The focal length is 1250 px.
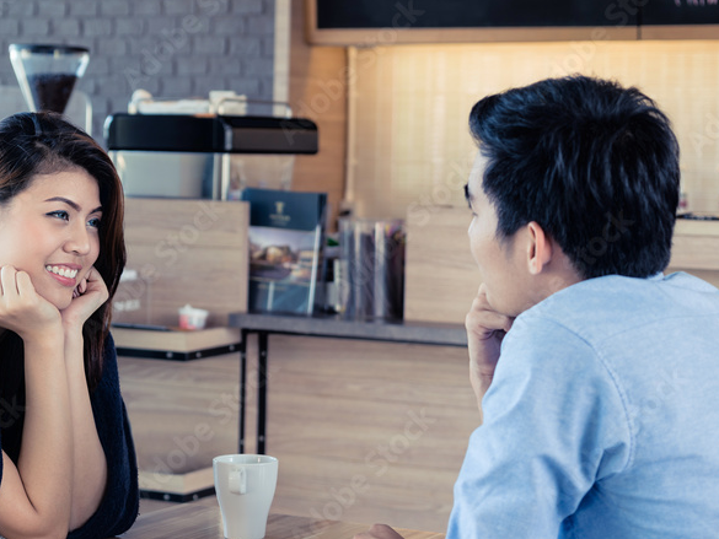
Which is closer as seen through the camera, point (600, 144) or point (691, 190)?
point (600, 144)

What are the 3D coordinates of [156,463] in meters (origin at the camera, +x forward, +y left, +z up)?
(3.45, 0.56, -0.54)

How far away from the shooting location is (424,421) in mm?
3280

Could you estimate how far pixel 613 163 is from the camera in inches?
46.8

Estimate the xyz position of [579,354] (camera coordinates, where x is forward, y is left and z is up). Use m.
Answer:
(1.12, -0.19, -0.07)

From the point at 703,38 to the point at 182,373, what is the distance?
2.01 m

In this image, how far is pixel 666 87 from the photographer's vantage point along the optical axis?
14.4 feet

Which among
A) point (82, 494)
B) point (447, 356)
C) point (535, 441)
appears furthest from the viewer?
point (447, 356)

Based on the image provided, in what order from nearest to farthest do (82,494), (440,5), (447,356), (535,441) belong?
(535,441), (82,494), (447,356), (440,5)

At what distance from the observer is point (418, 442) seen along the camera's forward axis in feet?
10.8

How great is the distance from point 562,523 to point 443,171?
136 inches

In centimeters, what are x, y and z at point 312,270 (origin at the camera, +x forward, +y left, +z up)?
(335, 13, 0)

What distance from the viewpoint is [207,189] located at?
344 centimetres

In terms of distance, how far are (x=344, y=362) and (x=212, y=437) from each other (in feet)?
1.39

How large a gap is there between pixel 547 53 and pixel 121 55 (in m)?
1.73

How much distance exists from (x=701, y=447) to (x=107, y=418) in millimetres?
852

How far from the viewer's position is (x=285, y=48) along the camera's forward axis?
14.5 ft

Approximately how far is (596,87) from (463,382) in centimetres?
208

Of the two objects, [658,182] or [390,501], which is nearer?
[658,182]

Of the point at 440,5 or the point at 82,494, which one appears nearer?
the point at 82,494

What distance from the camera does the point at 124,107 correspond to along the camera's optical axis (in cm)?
502

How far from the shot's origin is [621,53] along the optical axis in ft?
14.4

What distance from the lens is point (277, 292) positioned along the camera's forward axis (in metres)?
3.37
